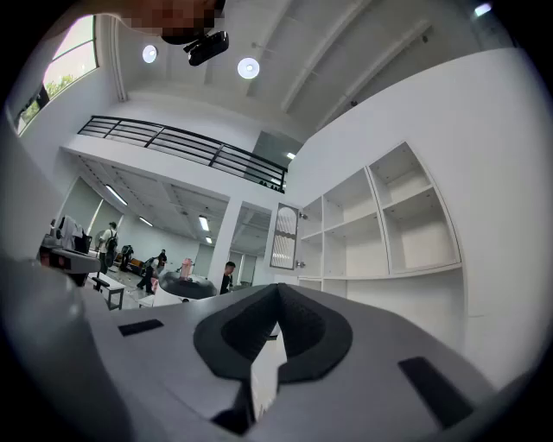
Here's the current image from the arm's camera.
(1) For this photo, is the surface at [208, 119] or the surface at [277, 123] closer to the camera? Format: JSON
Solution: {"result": "surface at [208, 119]"}
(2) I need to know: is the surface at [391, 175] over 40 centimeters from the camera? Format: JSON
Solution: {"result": true}
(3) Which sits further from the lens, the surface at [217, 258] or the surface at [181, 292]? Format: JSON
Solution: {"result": "surface at [217, 258]"}
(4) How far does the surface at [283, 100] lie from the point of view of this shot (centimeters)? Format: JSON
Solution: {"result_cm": 357}
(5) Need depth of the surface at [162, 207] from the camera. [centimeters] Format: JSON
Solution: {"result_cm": 331}
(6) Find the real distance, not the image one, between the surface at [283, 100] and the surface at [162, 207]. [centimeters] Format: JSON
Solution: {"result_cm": 538}
